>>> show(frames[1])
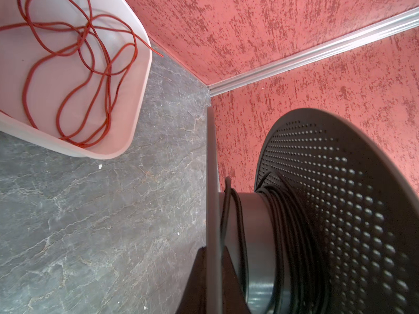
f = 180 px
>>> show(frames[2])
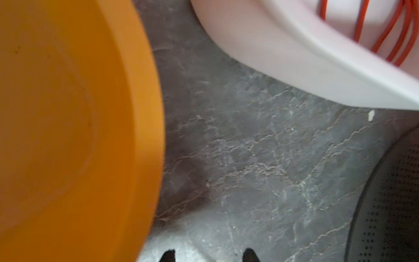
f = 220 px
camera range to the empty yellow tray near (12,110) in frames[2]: 0.087 metres
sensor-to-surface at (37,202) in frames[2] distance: 0.089 metres
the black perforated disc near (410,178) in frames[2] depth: 0.170 metres
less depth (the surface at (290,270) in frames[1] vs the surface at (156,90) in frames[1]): the surface at (290,270) in frames[1]
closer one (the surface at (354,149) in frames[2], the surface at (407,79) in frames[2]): the surface at (407,79) in frames[2]
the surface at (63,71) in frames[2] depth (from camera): 0.091 metres
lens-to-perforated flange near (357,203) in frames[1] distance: 0.074 metres
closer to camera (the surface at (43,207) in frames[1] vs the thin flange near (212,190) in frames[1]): the thin flange near (212,190) in frames[1]
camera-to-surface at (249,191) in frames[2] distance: 0.127 metres
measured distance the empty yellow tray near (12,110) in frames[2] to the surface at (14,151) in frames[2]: 0.015 metres
